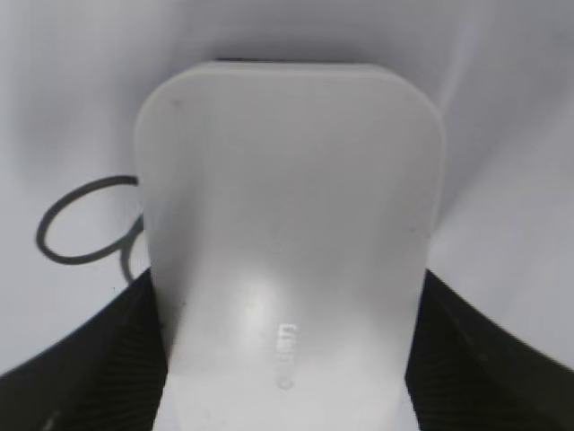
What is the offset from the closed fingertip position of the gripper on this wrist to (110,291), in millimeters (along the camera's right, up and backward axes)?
(-61, -7, -33)

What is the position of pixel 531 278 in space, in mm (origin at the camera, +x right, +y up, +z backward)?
(84, -28, -154)

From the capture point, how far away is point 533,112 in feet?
0.402

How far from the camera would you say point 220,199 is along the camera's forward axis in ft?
0.318

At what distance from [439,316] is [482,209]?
0.199ft

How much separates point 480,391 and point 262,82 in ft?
0.222

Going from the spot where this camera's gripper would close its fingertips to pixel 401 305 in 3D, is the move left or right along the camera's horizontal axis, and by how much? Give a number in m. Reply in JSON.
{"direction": "right", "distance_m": 0.028}

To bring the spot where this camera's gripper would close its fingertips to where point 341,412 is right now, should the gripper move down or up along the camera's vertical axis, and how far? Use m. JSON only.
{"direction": "down", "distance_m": 0.033}

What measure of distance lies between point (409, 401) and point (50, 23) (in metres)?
0.185

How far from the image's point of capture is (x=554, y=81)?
0.118m

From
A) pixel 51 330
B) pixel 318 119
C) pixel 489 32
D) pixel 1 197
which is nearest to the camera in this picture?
pixel 318 119

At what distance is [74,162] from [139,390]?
0.226 feet

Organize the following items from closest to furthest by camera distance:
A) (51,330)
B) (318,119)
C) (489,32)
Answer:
(318,119) → (489,32) → (51,330)

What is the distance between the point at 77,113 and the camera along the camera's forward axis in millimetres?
120

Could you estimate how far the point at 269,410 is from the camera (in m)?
0.120

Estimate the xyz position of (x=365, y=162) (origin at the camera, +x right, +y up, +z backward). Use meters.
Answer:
(0.016, 0.008, -0.094)

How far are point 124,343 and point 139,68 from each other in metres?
0.068

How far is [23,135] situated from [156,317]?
0.216ft

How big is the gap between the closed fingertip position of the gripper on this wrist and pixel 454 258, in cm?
6.3

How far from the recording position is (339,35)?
0.111 metres

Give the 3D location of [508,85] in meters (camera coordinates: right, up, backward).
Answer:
(0.059, 0.030, -0.119)

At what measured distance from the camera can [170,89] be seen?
8.9 cm

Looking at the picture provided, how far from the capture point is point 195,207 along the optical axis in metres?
0.098

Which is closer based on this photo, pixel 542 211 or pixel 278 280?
pixel 278 280

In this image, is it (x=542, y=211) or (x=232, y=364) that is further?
(x=542, y=211)

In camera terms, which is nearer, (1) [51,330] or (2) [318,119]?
(2) [318,119]

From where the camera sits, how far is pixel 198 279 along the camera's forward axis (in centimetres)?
10.4
